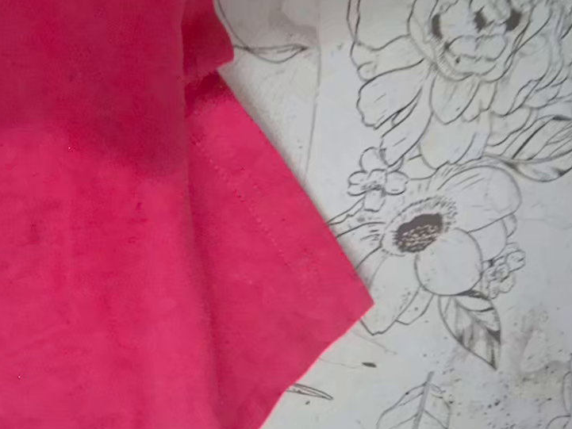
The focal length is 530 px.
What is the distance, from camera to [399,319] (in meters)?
0.24

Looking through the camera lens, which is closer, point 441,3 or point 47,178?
point 47,178

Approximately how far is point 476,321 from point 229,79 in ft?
0.51

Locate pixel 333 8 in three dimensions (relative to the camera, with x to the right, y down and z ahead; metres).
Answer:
(0.015, -0.068, 0.189)

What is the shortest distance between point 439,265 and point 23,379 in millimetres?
170

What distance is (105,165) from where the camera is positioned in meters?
0.17

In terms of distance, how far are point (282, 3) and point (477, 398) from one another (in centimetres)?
19.4

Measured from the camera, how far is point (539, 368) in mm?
284

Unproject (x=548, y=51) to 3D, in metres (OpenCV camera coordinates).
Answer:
(0.105, -0.063, 0.235)

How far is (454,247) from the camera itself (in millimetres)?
242

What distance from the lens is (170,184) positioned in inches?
6.99

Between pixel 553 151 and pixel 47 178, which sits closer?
pixel 47 178

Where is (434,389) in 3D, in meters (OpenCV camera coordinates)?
(0.064, 0.073, 0.259)

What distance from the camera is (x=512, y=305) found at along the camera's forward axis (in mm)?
265

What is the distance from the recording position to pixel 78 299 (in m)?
0.17

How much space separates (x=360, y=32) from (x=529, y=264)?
0.438 ft

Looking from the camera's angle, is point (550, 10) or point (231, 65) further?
point (550, 10)

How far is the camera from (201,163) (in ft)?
0.59

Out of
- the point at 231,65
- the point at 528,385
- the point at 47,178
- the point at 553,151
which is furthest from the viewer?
the point at 528,385

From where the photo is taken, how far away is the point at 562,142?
9.92 inches

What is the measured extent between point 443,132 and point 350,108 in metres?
0.04

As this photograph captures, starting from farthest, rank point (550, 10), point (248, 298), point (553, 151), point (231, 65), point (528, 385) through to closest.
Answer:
point (528, 385), point (553, 151), point (550, 10), point (248, 298), point (231, 65)
